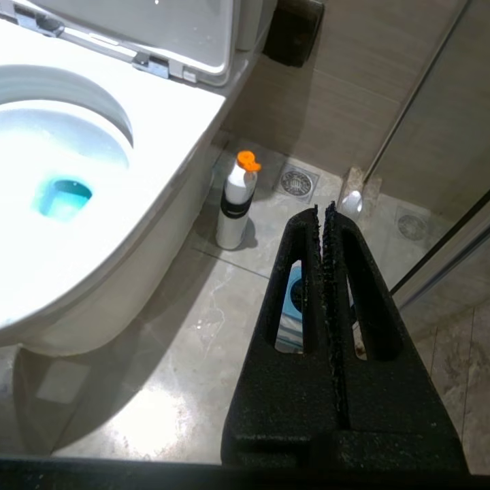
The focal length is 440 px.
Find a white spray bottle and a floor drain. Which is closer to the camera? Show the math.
White spray bottle: at (239, 186), depth ≈ 80.7 cm
Floor drain: at (297, 182), depth ≈ 114.0 cm
Depths: 80.7 < 114.0
Closer: white spray bottle
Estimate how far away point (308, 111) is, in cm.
103.5
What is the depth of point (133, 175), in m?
0.553
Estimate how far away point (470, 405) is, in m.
0.905
